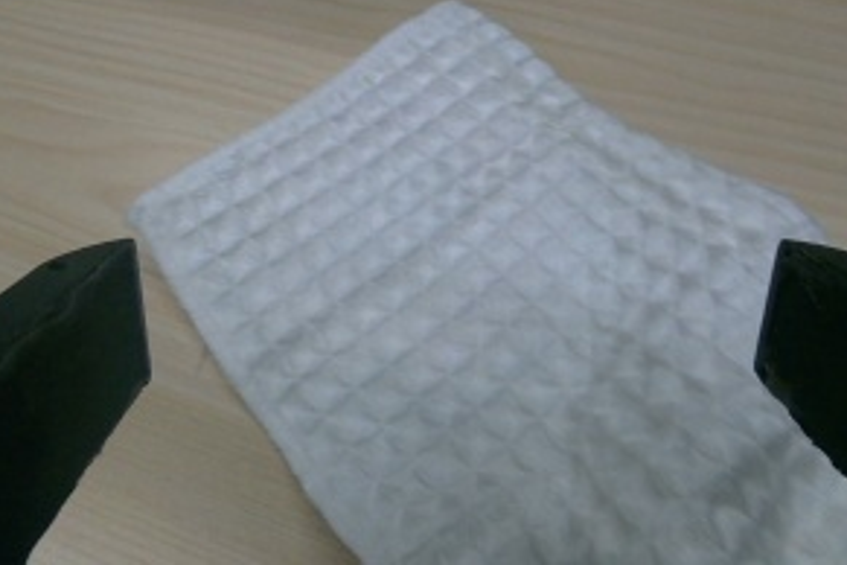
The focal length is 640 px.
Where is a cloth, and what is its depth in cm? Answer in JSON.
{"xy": [507, 304], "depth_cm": 18.5}
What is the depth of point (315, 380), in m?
0.176
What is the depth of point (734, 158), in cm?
21.5
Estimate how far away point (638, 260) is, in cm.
19.0
